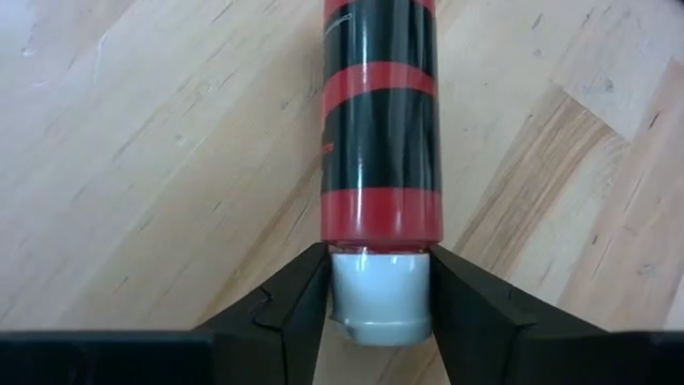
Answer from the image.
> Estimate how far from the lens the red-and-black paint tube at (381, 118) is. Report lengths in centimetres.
8.4 cm.
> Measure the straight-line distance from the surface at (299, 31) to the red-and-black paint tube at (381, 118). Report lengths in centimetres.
4.5 cm.
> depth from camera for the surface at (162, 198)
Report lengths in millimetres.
95 mm.
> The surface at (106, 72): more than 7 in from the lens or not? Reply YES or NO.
NO.
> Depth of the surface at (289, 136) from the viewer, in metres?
0.102 m.
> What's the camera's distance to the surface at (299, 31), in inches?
4.2 in.
